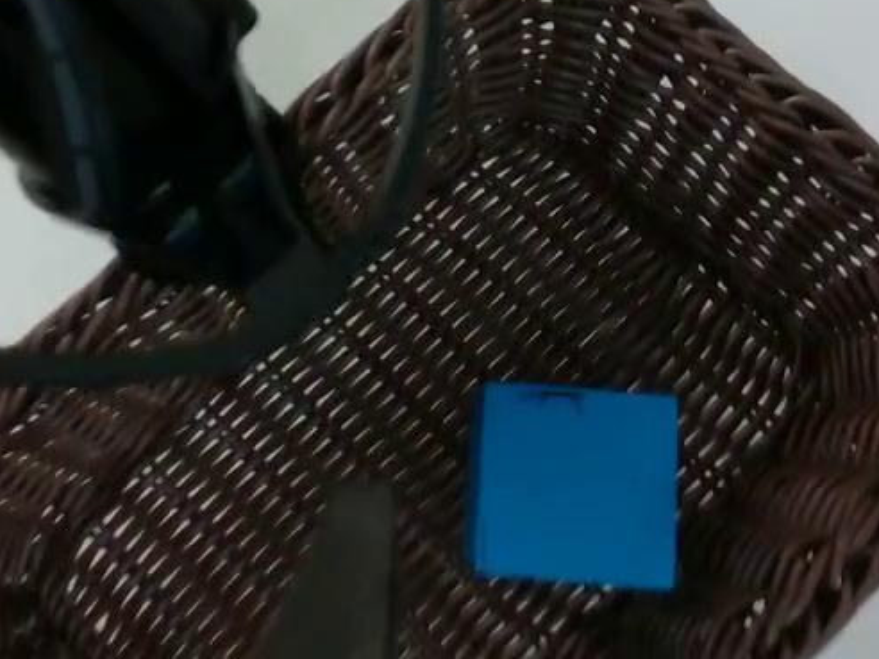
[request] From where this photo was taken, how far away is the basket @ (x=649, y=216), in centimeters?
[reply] 41.7
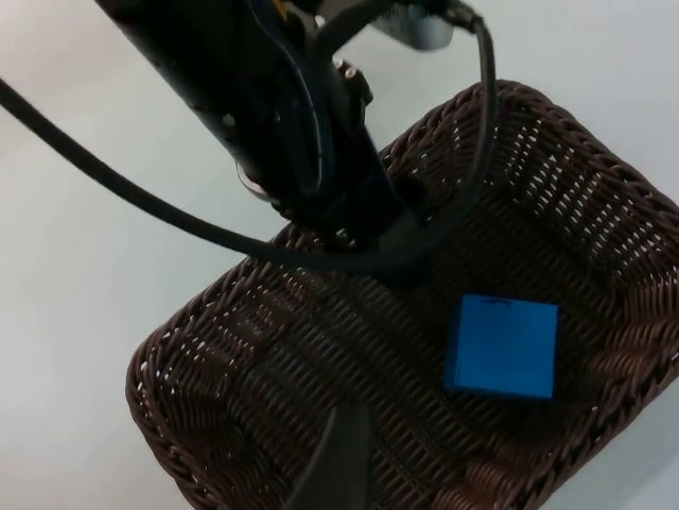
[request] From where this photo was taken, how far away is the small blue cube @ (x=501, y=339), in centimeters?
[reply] 34.2
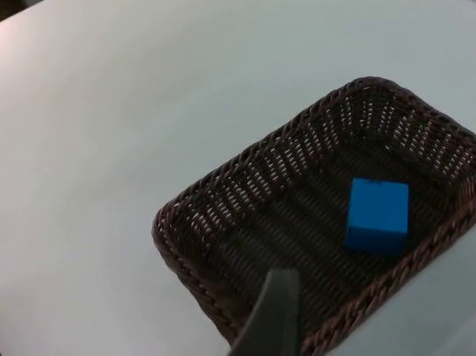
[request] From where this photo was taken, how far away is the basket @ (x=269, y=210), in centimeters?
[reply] 54.3
